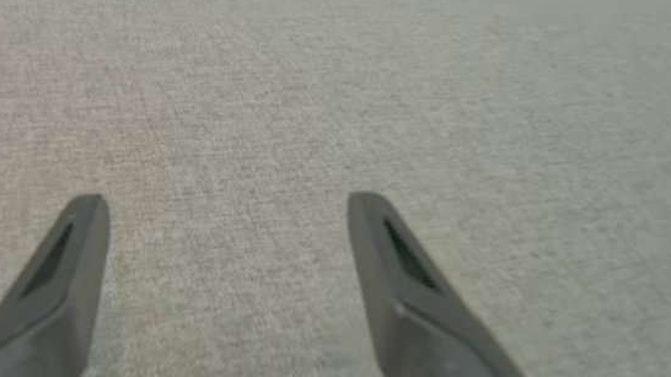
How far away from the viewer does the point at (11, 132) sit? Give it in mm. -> 155 millimeters
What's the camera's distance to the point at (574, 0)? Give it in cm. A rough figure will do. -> 35 centimeters
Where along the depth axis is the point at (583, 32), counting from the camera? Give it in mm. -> 310 millimeters
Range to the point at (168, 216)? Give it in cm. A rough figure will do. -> 15 centimeters
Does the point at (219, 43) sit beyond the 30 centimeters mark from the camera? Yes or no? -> no
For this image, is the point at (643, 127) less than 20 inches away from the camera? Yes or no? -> yes
